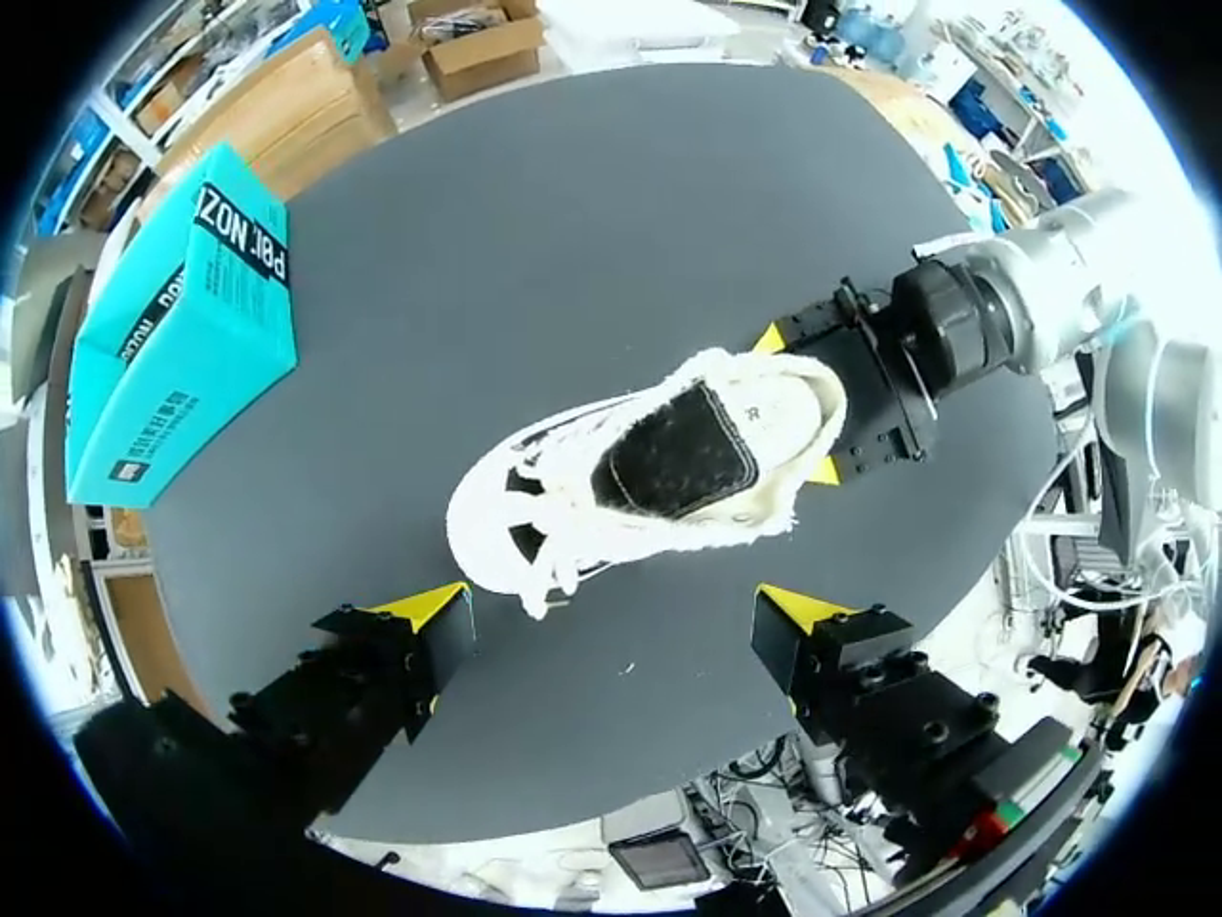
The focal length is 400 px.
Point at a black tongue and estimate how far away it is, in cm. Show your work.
Pixel: (684, 459)
Edge pixels: (604, 505), (734, 429)
Size in pixels = √((734 − 604)² + (505 − 429)²) = 151 px
Actual size ≈ 6.7 cm
Distance = focal length × actual size / size in pixels = 400 × 6.7 / 151 = 17.7 cm
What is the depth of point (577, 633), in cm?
25.2
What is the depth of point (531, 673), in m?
0.247
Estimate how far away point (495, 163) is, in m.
0.293
